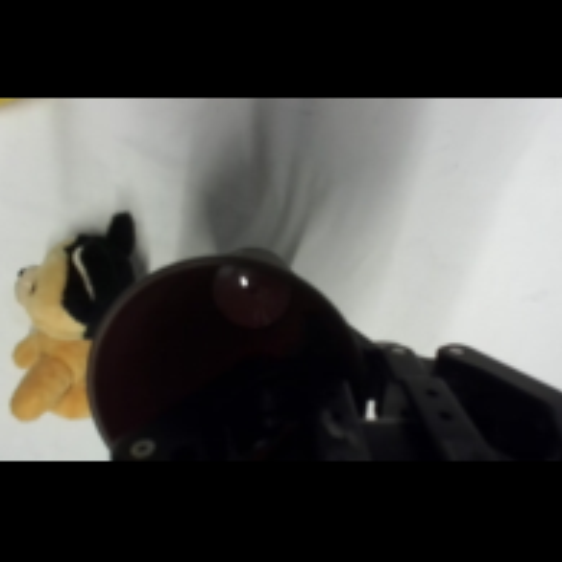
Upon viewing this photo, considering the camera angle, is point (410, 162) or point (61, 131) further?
point (410, 162)

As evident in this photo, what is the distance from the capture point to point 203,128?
235mm

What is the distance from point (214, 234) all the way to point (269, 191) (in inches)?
2.03

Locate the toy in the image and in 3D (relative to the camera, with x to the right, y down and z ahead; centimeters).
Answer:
(61, 335), at (-13.3, 3.3, 20.5)

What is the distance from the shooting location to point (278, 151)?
0.247 meters

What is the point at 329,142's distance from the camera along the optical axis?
0.252m

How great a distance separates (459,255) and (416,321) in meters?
0.066

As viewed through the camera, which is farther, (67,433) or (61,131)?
(67,433)

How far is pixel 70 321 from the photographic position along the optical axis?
198 mm

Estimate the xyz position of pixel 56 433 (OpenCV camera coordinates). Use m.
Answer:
(-0.193, 0.131, 0.289)

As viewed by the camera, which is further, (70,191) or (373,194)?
(373,194)

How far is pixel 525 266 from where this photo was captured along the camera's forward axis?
1.017 feet

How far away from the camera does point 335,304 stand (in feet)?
0.959

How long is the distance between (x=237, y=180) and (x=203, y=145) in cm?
3.3

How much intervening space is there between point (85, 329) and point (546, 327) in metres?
0.386

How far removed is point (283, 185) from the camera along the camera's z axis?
0.256 metres

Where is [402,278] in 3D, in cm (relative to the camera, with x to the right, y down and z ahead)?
(10.0, -0.2, 29.4)

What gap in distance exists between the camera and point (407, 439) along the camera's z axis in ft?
0.282

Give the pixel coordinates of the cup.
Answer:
[217, 353]
